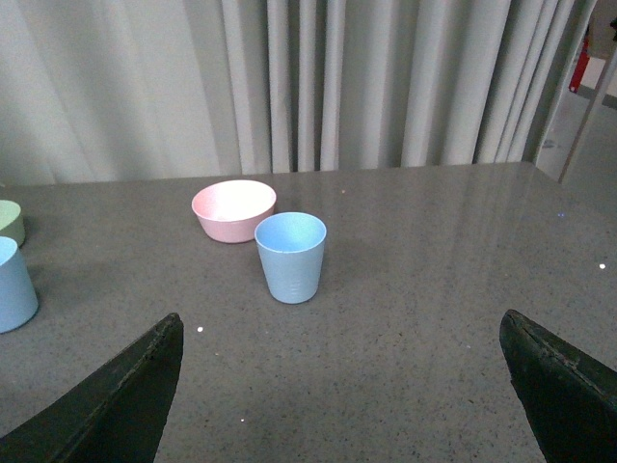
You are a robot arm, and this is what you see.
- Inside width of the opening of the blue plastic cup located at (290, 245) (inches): 2.8
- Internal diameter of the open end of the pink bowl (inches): 4.3
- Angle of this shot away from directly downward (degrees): 57
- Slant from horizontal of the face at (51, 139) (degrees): 88
